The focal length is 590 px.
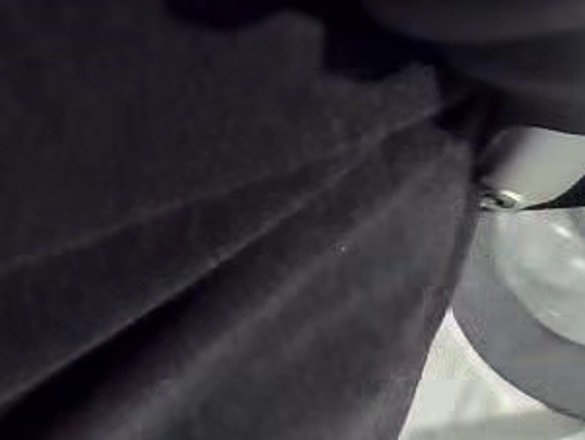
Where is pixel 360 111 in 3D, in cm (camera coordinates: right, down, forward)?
(0.8, -1.3, 7.2)

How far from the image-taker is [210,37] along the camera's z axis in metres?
0.061

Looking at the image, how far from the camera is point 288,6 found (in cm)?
6.5

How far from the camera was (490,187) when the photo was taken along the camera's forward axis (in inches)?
4.06

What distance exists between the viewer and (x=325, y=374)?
9.1cm

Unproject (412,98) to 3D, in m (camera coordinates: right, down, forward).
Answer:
(0.015, -0.016, 0.075)

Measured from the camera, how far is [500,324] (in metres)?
0.730

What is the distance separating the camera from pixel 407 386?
0.368ft

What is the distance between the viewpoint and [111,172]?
0.056 meters

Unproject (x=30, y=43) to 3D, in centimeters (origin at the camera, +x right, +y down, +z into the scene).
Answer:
(-2.4, -1.6, 5.2)

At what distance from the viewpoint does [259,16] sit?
0.209ft

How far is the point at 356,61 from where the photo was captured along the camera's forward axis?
7.0cm

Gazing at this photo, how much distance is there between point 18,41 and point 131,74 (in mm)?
11
